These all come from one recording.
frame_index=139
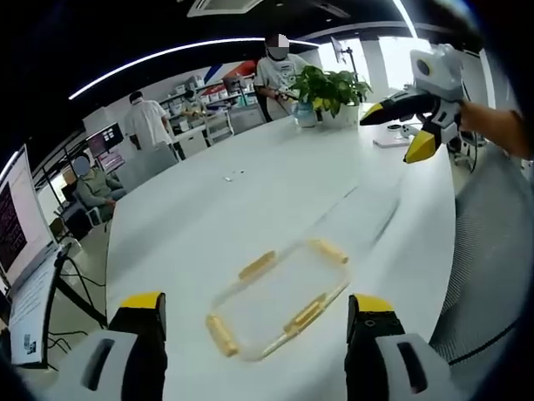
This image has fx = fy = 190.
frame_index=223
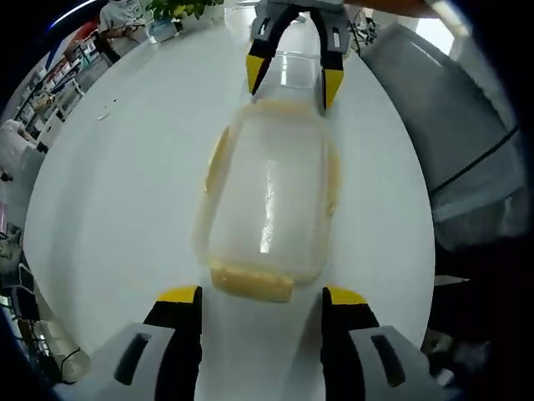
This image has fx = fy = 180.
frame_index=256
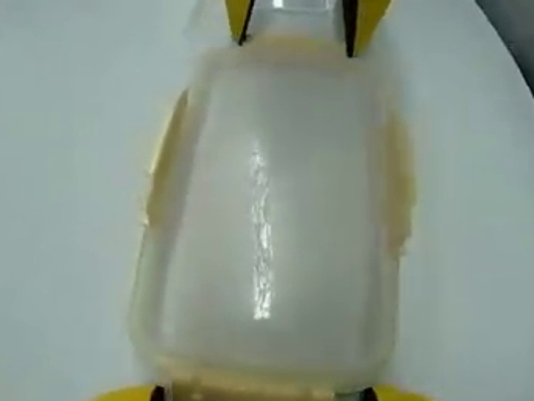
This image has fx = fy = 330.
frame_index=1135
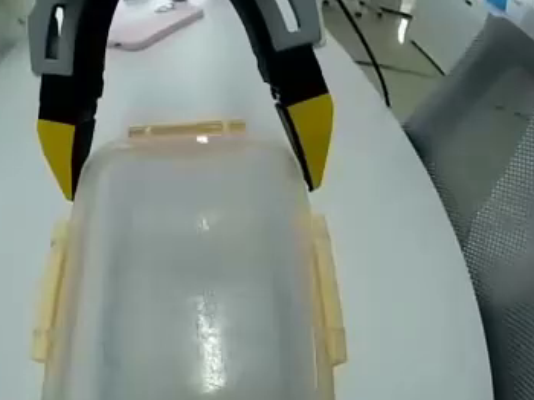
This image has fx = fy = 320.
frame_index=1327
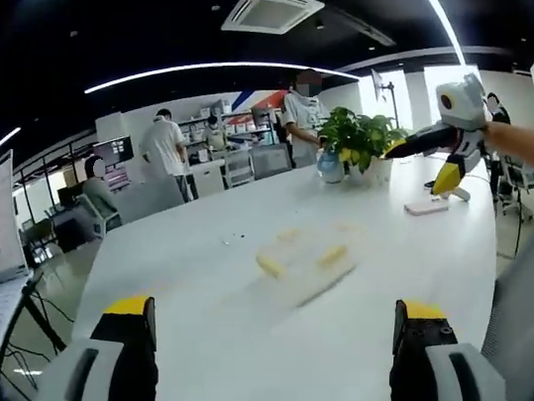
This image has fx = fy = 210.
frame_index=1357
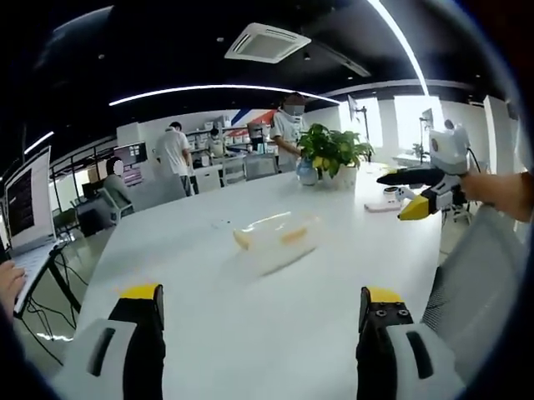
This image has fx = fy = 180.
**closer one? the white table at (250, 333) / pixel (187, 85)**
The white table at (250, 333).

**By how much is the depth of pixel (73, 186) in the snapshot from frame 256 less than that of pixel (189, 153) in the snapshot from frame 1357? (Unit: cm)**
237.2cm.

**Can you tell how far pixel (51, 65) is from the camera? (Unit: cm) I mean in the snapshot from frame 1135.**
About 11.0cm.

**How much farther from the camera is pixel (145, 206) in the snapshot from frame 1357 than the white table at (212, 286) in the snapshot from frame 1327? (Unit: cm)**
72.3cm.

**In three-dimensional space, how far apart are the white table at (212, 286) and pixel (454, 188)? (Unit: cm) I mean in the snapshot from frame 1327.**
About 43.4cm.

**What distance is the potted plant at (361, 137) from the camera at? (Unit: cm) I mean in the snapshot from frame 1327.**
About 72.1cm.

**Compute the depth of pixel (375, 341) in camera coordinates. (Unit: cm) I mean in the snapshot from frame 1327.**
About 19.9cm.

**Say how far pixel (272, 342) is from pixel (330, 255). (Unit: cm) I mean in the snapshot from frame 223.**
About 9.0cm.

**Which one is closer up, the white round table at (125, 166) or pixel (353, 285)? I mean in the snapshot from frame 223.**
Pixel (353, 285).

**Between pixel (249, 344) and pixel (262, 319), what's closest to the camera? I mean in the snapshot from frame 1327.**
Pixel (249, 344).

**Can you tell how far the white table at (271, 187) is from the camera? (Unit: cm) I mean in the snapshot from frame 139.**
About 46.4cm.

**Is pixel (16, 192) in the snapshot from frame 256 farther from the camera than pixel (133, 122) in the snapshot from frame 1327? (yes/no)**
No.

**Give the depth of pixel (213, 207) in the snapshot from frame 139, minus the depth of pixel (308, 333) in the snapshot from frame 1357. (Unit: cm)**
25.7cm.

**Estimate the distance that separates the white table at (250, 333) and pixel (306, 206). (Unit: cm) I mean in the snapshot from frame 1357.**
About 52.5cm.

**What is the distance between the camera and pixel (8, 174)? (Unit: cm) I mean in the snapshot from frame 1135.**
About 22.7cm.

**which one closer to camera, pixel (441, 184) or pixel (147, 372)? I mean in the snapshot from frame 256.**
Pixel (147, 372).

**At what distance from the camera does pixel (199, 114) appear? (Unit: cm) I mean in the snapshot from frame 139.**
About 386.6cm.

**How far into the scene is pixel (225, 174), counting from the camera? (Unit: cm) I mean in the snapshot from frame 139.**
About 61.0cm.

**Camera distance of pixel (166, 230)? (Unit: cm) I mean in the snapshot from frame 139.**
About 41.6cm.

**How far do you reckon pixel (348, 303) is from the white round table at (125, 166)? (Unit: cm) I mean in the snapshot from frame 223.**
About 27.4cm.

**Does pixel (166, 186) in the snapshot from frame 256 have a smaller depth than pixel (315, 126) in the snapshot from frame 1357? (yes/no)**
Yes.

